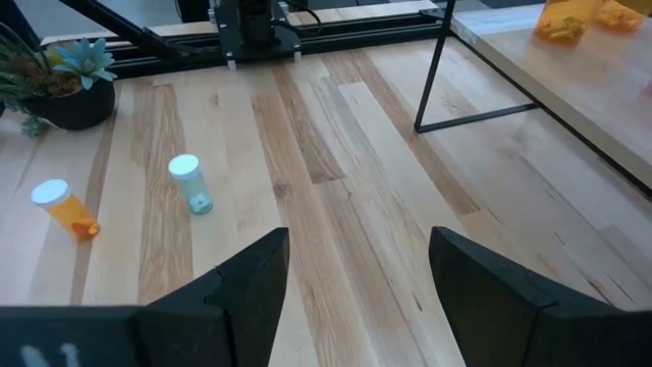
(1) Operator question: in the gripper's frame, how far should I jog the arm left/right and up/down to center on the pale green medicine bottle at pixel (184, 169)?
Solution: 14.1 cm left, then 3.4 cm down.
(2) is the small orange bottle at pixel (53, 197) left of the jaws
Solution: Yes.
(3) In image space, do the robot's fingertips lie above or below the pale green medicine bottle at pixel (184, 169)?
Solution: Below.
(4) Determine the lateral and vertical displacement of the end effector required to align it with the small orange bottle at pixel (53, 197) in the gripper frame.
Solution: 23.9 cm left, then 4.8 cm down.
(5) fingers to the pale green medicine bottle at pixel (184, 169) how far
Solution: 23.2 cm.
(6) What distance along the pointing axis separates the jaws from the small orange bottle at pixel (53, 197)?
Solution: 15.1 cm.
